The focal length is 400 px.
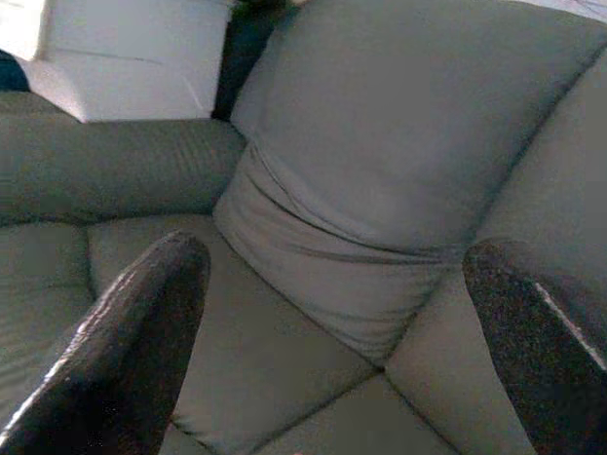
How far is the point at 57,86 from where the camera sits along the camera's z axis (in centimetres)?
71.3

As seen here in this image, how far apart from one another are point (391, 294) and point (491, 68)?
32.7cm

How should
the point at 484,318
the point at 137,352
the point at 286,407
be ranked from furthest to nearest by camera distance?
the point at 286,407
the point at 484,318
the point at 137,352

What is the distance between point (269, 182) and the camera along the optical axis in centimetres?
68.8

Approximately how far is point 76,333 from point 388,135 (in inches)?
20.65

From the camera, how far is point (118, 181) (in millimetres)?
705

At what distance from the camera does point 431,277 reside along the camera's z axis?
56.5 cm

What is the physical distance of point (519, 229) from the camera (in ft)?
1.589

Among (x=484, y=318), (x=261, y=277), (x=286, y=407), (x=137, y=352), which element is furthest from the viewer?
(x=261, y=277)

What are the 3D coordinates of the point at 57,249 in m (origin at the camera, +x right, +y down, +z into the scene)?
(-0.383, 0.035, 0.613)

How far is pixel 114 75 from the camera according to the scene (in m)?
0.715

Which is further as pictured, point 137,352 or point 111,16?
point 111,16

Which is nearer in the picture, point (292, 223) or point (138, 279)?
point (138, 279)

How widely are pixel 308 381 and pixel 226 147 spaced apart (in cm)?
50.8

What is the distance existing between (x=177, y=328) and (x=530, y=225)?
49.7cm

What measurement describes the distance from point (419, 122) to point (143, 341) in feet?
1.686

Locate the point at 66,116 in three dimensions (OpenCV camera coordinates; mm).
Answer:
(-437, -205, 724)

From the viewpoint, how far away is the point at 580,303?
0.217 ft

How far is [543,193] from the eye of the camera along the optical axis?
461 mm

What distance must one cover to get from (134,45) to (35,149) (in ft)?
0.832

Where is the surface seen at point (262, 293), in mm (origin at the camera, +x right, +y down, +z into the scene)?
(-66, 108, 643)

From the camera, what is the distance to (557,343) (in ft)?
0.215

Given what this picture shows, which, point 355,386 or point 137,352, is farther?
point 355,386
